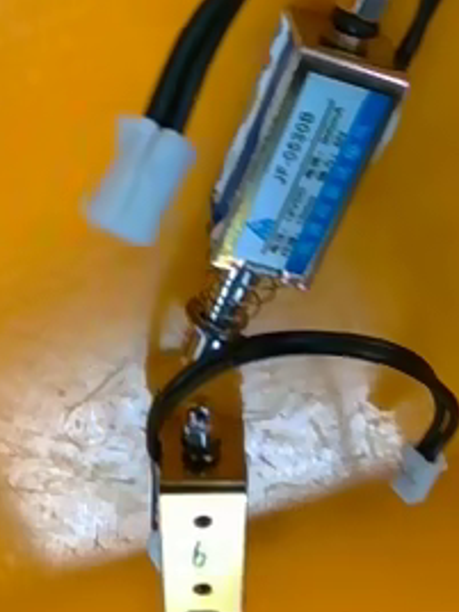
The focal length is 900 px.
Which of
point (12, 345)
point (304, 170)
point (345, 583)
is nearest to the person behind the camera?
point (304, 170)

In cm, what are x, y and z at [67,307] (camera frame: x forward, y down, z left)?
(13.2, 0.0, 2.4)

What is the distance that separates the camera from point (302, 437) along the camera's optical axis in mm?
148

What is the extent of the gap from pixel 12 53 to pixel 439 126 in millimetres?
56

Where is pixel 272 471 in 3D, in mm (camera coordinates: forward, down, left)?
(152, 27, -7)

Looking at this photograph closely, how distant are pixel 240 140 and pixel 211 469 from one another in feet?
0.168

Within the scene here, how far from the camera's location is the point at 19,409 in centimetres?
14.2

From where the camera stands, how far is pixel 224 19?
0.066m

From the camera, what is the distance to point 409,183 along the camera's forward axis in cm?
12.3

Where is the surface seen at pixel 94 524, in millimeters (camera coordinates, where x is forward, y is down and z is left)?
(157, 37, 23)

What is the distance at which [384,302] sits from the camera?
0.134 meters

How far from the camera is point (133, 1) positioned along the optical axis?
107 millimetres

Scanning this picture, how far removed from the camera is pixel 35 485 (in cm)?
15.1

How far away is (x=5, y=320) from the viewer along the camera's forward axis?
133 millimetres

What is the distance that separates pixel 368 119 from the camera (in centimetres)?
10.1

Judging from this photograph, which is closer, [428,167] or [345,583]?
[428,167]

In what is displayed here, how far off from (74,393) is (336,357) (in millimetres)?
41

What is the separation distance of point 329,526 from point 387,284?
0.049m

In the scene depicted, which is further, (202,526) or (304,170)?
(202,526)

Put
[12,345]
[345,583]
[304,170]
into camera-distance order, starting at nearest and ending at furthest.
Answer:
1. [304,170]
2. [12,345]
3. [345,583]

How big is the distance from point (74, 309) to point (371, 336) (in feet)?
0.141

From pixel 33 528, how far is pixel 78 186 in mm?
67
